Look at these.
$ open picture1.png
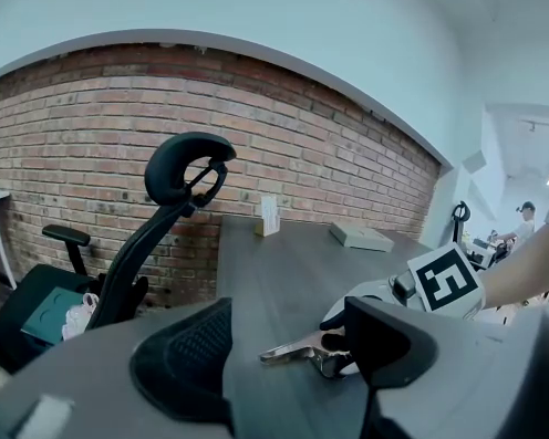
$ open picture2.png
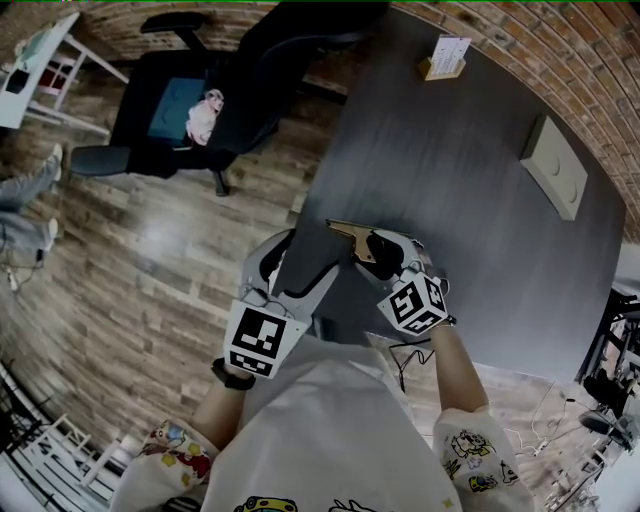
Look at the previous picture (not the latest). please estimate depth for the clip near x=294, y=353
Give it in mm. approximately 183 millimetres
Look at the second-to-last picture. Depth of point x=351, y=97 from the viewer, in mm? approximately 653 millimetres
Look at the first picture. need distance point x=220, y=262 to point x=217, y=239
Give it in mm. approximately 402 millimetres
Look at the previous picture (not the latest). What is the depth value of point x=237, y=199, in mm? approximately 723 millimetres
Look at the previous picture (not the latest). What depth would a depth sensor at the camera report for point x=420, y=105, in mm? approximately 669 millimetres
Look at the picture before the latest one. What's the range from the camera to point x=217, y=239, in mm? approximately 749 millimetres
